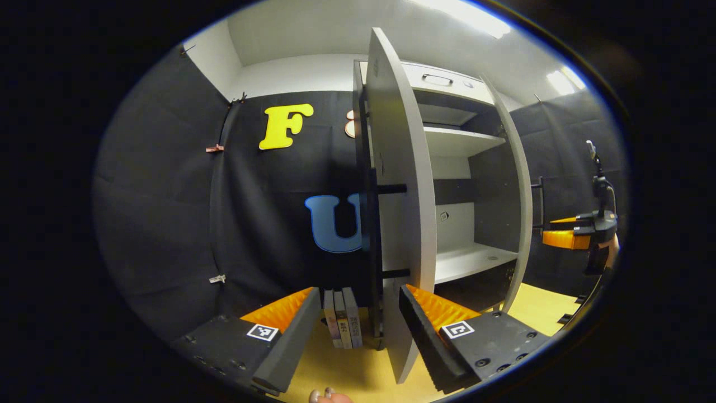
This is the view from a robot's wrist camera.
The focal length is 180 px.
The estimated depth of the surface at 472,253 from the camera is twenty-two inches.
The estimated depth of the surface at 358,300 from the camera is thirty-three inches.
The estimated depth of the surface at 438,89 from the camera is seventeen inches.
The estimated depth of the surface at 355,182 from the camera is thirty-four inches.
